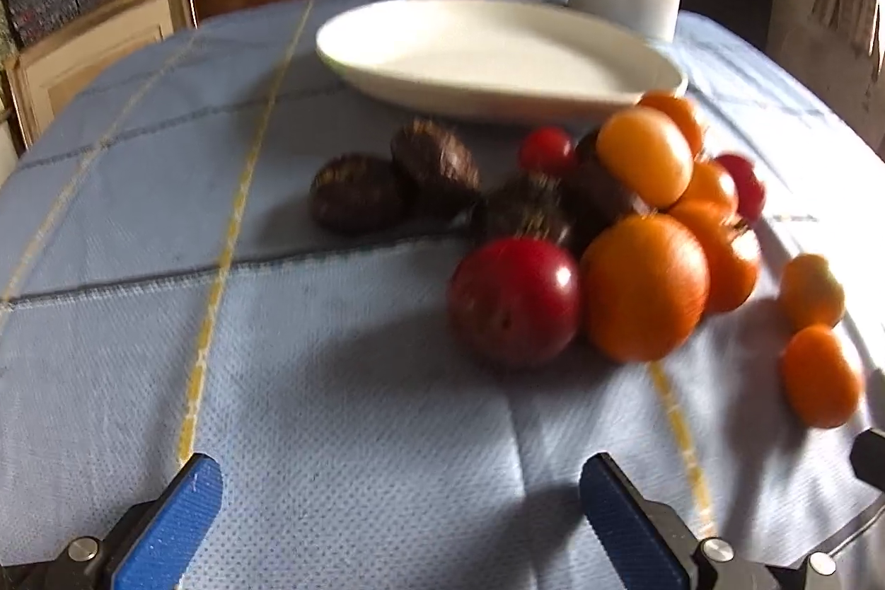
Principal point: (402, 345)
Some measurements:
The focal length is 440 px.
<question>What are the camera-frame x, y, z coordinates of the red plum, in mm? The axes are x right, y down, z forward.</question>
<answer>(32, -10, 115)</answer>
